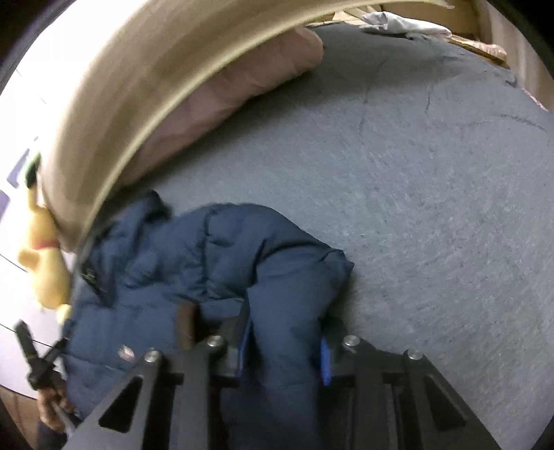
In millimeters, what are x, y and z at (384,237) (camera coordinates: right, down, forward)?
(71, -3, 133)

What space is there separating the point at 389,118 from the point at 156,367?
0.903 feet

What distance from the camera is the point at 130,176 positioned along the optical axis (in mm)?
353

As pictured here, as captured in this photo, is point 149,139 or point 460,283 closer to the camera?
point 460,283

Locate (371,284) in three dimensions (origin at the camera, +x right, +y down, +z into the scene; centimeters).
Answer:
(5.7, 2.6, 12.3)

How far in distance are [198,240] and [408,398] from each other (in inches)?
6.32

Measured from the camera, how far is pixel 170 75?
193 mm

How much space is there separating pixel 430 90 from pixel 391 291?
28.0cm

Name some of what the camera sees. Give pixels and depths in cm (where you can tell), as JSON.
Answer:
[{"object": "pink pillow", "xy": [243, 80], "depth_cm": 25.8}, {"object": "brown trim strip", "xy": [185, 322]}]

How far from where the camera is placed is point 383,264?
4.94 inches

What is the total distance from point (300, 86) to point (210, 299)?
363mm

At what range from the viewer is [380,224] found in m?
0.138

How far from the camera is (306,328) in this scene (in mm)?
90

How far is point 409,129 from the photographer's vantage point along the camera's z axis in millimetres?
164

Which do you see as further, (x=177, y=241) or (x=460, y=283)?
(x=177, y=241)

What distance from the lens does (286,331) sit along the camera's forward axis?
0.293ft

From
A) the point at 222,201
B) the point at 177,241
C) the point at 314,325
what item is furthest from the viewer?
the point at 222,201

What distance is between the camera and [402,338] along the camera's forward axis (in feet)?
0.327
